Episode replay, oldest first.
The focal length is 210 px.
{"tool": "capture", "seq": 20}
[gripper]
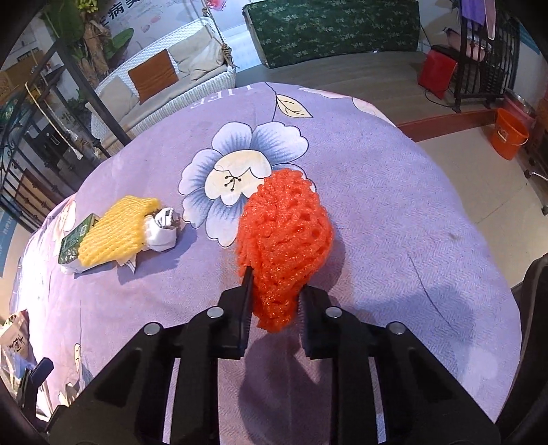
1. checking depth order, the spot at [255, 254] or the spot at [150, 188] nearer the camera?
The nearer one is the spot at [255, 254].
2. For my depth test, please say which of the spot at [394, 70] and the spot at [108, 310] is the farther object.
My answer is the spot at [394, 70].
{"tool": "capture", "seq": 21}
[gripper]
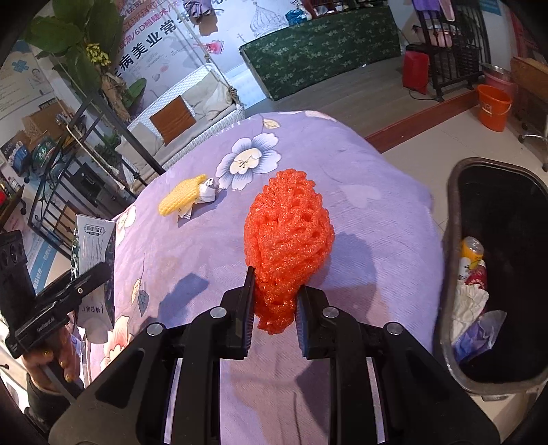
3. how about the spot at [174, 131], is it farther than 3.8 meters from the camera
No.
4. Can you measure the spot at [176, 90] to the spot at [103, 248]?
Roughly 1.913 meters.
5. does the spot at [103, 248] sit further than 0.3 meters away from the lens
No.
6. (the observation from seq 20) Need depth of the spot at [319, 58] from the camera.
Around 1.567 meters.
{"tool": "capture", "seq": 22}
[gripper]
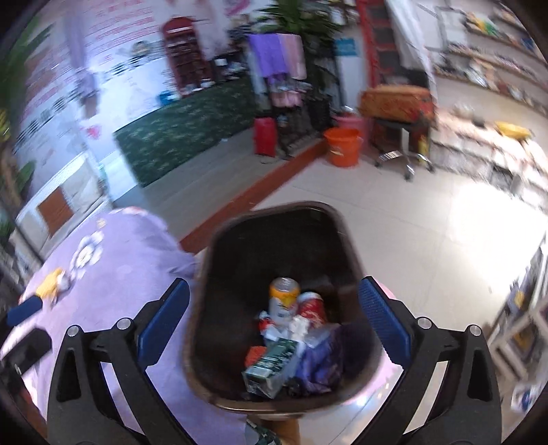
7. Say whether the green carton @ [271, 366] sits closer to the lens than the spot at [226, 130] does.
Yes.
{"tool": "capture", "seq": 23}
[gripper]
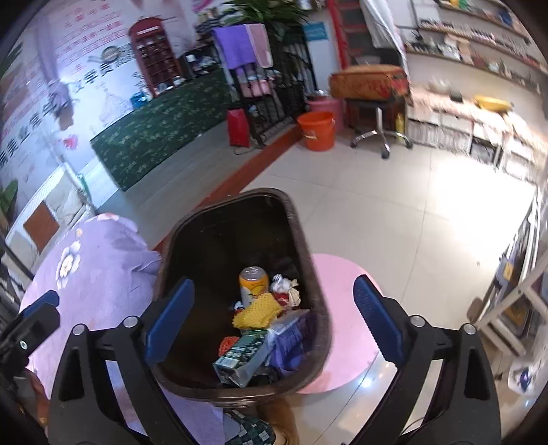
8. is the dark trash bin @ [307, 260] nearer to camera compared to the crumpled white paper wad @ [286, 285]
Yes.
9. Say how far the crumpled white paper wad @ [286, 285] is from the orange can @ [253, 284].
I'd say 0.078 meters.
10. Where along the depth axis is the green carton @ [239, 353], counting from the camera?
That's 0.271 meters.
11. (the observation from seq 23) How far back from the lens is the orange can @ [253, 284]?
0.408 meters.
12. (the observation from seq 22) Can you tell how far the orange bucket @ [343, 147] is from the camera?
The camera is 1.446 meters from the orange bucket @ [343, 147].
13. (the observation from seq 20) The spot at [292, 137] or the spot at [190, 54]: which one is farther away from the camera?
My answer is the spot at [190, 54].
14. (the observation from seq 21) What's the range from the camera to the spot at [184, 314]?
Looks like 0.215 meters.
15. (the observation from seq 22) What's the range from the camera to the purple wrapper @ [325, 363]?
Roughly 0.309 meters from the viewpoint.
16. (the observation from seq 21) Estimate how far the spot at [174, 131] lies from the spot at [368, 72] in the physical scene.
I get 1.995 meters.
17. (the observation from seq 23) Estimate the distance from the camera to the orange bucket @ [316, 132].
Roughly 1.446 meters from the viewpoint.
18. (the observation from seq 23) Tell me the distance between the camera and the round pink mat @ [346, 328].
Its depth is about 0.411 meters.
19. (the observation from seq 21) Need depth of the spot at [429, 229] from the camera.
I'd estimate 0.155 meters.
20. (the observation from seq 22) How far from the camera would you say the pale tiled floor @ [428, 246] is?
0.833 meters, roughly.
